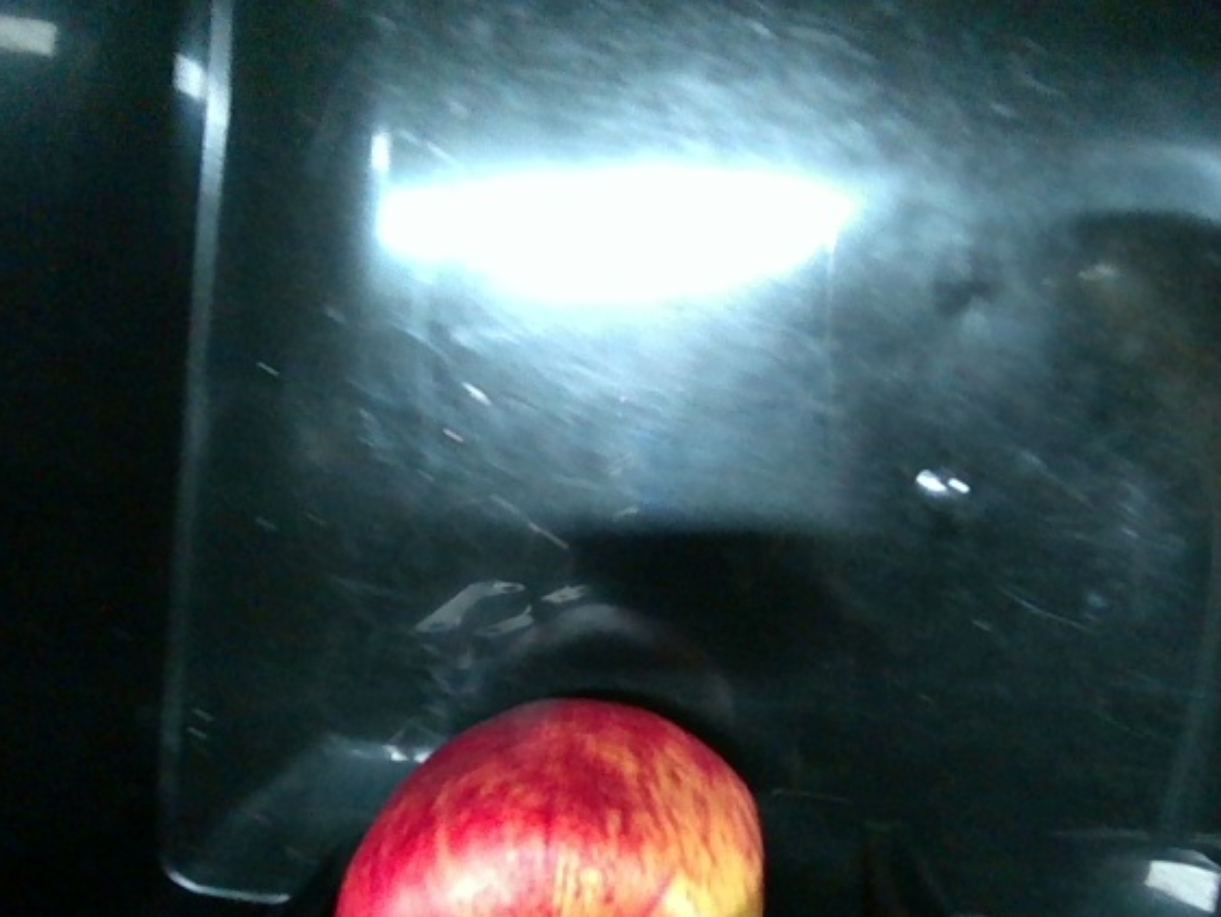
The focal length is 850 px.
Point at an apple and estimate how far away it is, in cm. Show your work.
Position in the image: (552, 885)
Opposite edges: (348, 870), (761, 870)
Size in the image = 761 − 348 = 413 px
True size ≈ 6.2 cm
Distance = focal length × true size / size in the image = 850 × 6.2 / 413 = 12.8 cm
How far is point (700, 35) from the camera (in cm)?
15.4
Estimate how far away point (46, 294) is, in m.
0.139
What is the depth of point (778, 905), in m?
0.182
